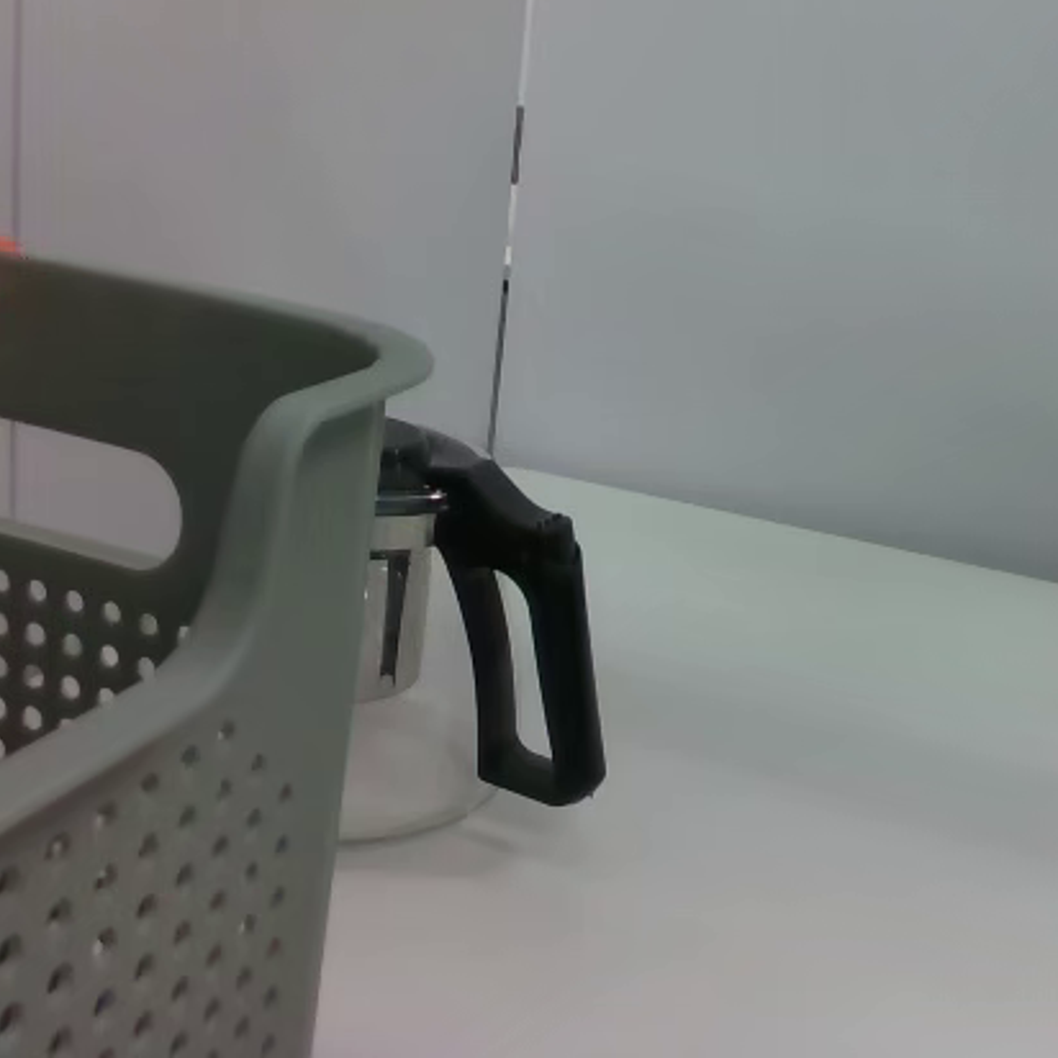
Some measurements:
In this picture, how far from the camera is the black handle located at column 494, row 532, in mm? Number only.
475
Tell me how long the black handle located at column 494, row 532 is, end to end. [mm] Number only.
111
